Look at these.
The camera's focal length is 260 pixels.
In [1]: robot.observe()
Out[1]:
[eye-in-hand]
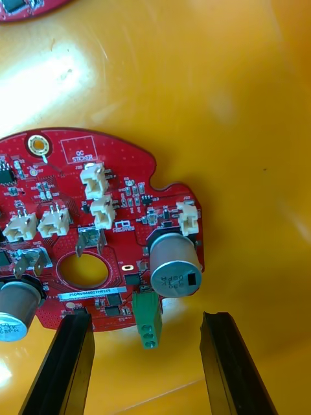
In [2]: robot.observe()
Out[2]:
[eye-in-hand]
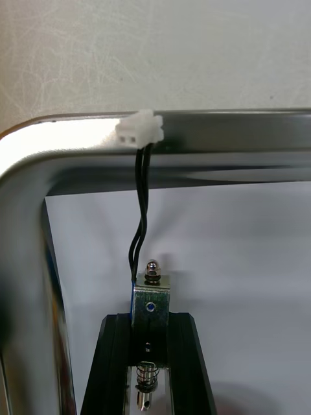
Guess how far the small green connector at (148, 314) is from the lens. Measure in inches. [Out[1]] 3.8
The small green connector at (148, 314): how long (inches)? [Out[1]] 0.8
